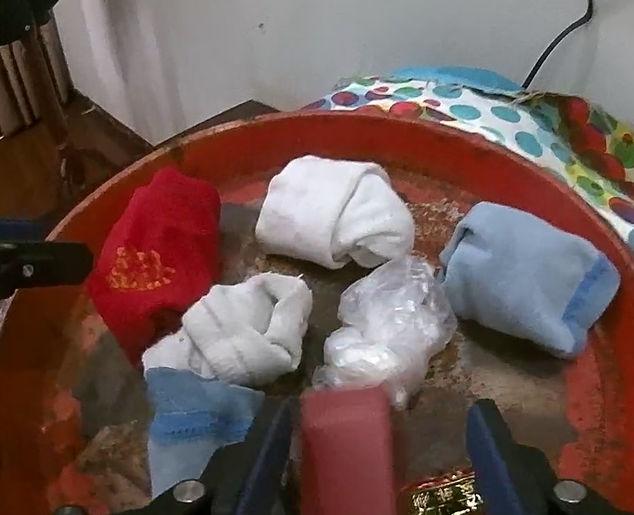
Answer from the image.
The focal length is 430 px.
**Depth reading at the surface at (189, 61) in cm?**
87.1 centimetres

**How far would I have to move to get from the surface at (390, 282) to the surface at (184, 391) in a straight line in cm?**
9.3 centimetres

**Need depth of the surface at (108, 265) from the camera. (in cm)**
18.8 centimetres

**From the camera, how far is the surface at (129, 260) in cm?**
18.8 centimetres

